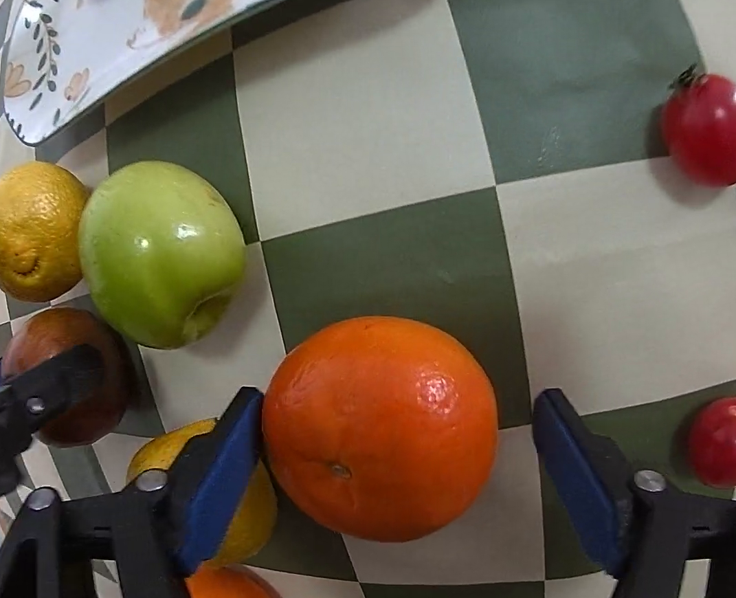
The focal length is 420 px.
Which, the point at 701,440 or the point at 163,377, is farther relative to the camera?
the point at 163,377

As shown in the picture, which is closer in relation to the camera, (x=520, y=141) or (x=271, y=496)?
(x=520, y=141)

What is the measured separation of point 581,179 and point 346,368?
0.082 metres

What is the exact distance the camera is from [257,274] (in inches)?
5.63

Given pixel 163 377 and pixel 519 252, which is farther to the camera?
pixel 163 377

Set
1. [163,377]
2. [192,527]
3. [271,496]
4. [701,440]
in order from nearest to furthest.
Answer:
[192,527], [701,440], [271,496], [163,377]

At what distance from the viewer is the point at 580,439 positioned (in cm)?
8.4

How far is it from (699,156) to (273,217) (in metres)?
0.130

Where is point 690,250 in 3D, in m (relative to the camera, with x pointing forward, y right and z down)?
(0.098, 0.095, -0.013)

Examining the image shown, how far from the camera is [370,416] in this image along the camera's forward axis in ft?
0.297

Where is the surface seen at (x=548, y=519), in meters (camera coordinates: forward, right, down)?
(0.125, 0.062, 0.079)

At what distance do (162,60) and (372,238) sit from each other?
3.68 inches

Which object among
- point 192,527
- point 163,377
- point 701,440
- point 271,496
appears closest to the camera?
point 192,527

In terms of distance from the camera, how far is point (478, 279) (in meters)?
0.120

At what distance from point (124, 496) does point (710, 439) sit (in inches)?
5.94

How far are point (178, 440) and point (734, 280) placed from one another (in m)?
0.188

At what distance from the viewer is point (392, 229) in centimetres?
12.6

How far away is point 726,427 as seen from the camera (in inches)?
3.40

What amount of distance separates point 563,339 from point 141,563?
11.8cm

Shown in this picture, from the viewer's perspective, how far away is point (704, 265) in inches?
3.81

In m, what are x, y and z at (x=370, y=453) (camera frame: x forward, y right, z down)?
(0.090, 0.000, 0.035)

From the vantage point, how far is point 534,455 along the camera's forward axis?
0.405ft

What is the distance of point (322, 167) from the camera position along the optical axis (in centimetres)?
12.9
